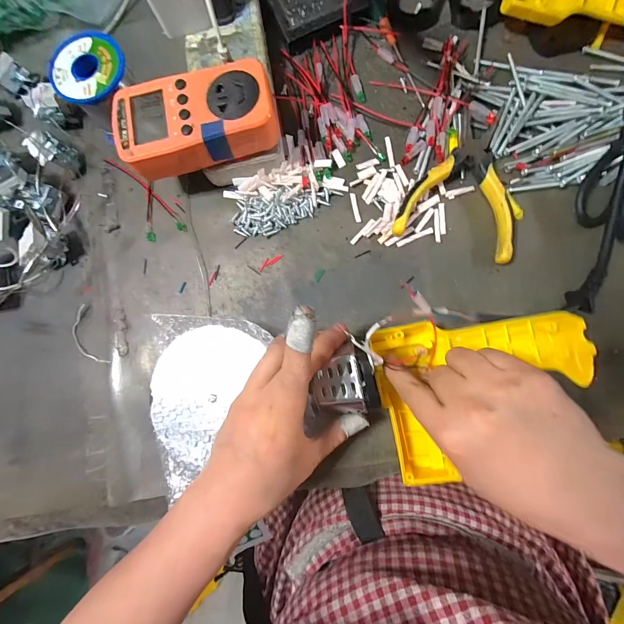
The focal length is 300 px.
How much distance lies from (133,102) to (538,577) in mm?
531

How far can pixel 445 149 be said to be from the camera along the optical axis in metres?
0.276

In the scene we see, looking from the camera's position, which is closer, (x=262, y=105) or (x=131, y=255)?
(x=262, y=105)

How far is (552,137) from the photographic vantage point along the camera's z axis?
0.875ft

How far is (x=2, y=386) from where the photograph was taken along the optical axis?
0.941 ft

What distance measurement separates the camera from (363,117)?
0.958 feet

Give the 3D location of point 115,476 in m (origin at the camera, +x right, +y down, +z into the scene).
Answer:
(-0.170, 0.143, 0.262)

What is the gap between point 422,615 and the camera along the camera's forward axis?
195mm

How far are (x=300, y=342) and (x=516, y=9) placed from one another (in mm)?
350

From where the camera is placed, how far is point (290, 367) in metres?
0.175

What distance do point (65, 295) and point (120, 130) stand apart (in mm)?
167

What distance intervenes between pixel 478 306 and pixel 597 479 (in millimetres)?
143

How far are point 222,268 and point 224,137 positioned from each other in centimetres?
10.9

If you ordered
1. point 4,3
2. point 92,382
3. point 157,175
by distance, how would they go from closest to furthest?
point 157,175
point 92,382
point 4,3

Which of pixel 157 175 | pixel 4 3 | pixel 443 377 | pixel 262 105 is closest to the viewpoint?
pixel 443 377

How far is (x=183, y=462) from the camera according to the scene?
9.79 inches

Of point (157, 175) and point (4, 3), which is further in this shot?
point (4, 3)

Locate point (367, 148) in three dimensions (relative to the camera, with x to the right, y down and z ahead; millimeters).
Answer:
(53, -155, 287)

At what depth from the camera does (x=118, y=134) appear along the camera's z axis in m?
0.240

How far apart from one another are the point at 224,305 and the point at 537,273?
10.88 inches

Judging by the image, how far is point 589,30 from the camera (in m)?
0.273

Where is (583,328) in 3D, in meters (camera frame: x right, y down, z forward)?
(0.193, 0.011, 0.215)
